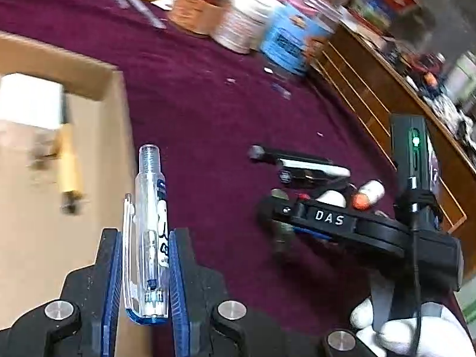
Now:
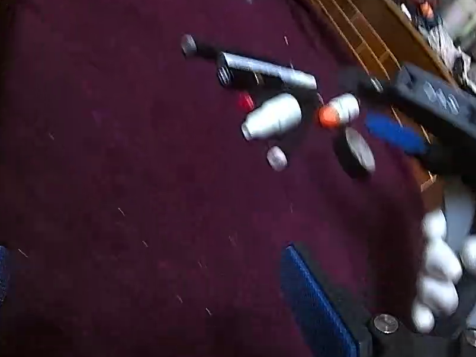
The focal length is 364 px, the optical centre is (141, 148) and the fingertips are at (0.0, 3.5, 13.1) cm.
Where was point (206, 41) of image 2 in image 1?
[267, 149]
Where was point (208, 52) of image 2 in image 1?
[268, 158]
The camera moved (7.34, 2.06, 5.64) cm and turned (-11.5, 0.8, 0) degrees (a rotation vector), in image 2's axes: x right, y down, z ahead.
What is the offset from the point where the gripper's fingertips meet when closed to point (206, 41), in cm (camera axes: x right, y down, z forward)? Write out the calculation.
Match in image 1: (267, 149)
Lens distortion: too large to triangulate
Depth ≈ 31.5 cm
Right of the camera ≈ 5.9 cm
Down from the camera ≈ -9.6 cm
From the fingertips = (right, down, depth) - fingertips = (5.9, -9.6, 31.5) - (0.0, 3.5, 13.1) = (5.9, -13.1, 18.4) cm
Between the fingers? no
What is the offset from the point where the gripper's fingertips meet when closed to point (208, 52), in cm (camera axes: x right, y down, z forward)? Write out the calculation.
Match in image 1: (268, 158)
Lens distortion: too large to triangulate
Depth ≈ 31.3 cm
Right of the camera ≈ 6.0 cm
Down from the camera ≈ -8.6 cm
From the fingertips = (right, down, depth) - fingertips = (6.0, -8.6, 31.3) - (0.0, 3.5, 13.1) = (6.0, -12.1, 18.2) cm
Between the fingers? no
